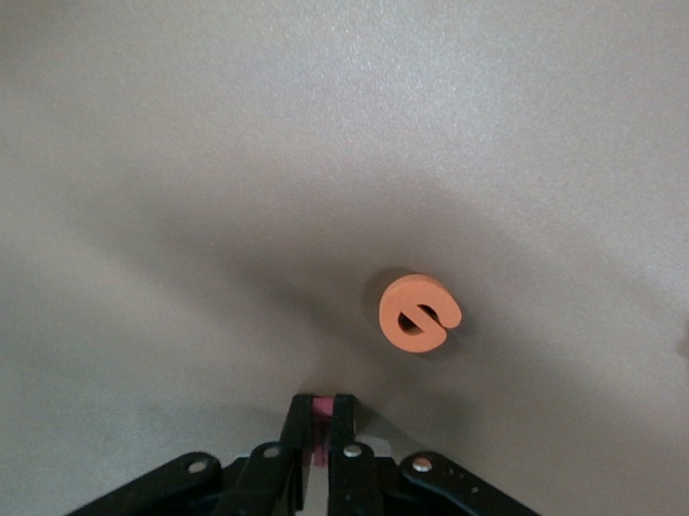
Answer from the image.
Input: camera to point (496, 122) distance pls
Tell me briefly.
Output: Point (496, 122) sits 12.9 cm from the camera.
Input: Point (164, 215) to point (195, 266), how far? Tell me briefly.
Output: Point (164, 215) and point (195, 266) are 2.0 cm apart.
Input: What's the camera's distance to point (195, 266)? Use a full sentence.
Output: The distance from the camera to point (195, 266) comes out to 14.6 cm.
